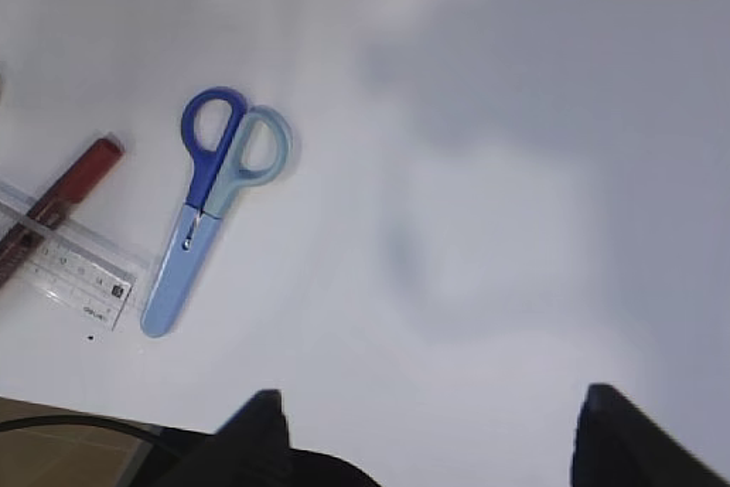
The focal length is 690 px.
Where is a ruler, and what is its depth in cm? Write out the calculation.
Location: (71, 269)
Edge pixels: (31, 285), (63, 226)
Apparent span = sqrt((63 - 31)^2 + (285 - 226)^2) = 67 px
Real span ≈ 3.4 cm
Depth = focal length * real span / apparent span = 690 * 3.4 / 67 = 35.0 cm
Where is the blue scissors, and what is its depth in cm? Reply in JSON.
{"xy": [219, 173], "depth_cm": 31.8}
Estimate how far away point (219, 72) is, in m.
0.319
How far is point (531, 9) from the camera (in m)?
0.295
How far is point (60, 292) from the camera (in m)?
0.345
